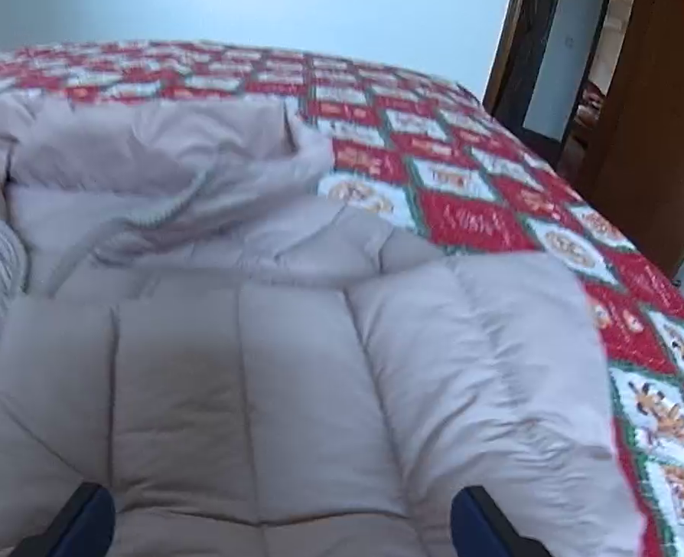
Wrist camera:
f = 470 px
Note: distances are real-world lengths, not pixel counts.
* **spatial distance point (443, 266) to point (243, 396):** 9.7 centimeters
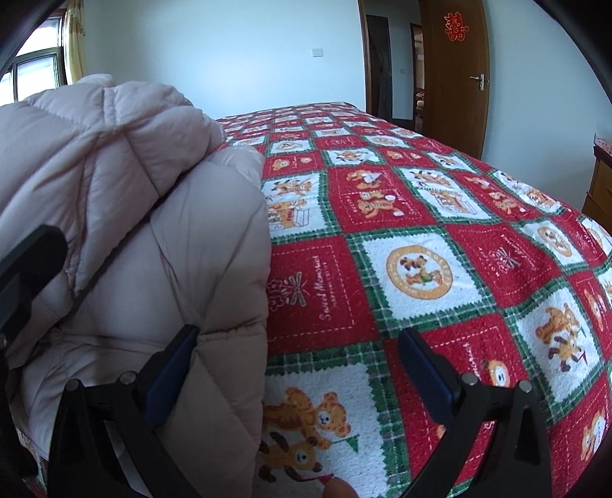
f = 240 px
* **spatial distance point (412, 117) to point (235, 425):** 455.4 centimeters
